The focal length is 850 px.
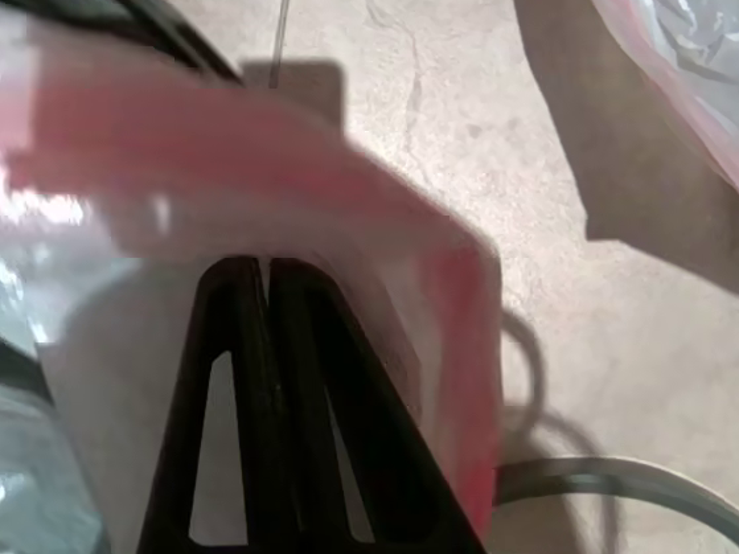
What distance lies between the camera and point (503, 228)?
1.379 feet

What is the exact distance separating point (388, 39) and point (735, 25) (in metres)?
0.141

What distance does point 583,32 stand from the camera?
0.410 meters

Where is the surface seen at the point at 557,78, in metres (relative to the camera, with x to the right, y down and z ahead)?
(0.082, -0.089, 0.412)

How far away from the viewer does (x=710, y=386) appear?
43.5 cm

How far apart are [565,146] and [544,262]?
0.176ft

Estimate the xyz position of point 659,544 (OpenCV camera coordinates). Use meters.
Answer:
(0.137, 0.130, 0.441)

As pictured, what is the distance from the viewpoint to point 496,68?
41.0 cm

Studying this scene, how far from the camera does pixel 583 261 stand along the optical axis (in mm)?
424

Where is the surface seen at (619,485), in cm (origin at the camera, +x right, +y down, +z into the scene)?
(11.7, 10.1, 43.7)

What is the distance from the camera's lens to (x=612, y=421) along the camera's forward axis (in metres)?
0.434

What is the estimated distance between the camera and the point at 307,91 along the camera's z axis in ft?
1.337

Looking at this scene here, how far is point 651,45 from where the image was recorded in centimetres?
32.3

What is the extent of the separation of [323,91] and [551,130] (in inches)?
4.15

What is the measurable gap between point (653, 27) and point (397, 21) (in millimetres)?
119

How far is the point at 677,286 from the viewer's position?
42.9 cm
